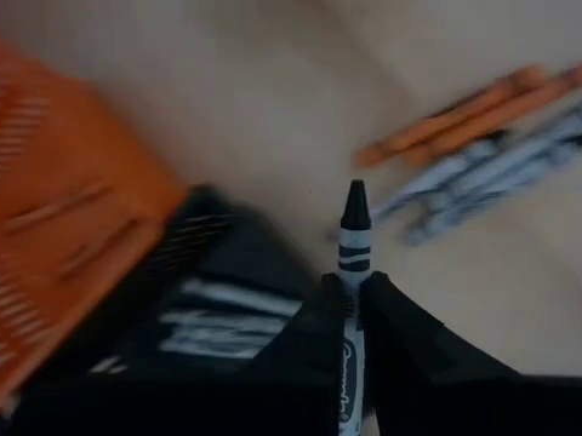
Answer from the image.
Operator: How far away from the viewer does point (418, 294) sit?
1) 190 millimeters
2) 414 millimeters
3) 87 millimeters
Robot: 1)
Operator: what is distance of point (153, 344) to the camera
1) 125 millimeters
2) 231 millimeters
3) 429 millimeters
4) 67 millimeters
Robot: 2)
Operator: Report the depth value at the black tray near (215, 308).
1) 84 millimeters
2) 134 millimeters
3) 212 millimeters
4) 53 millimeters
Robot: 3)
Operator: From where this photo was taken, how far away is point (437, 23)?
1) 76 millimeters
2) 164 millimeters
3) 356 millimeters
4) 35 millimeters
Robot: 2)
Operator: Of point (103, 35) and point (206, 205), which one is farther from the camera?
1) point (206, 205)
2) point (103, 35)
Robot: 2)
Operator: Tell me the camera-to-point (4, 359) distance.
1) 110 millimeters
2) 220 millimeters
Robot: 2)
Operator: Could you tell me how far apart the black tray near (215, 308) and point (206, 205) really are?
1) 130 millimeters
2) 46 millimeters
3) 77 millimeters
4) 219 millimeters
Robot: 3)
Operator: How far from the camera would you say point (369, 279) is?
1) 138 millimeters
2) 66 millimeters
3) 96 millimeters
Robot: 3)
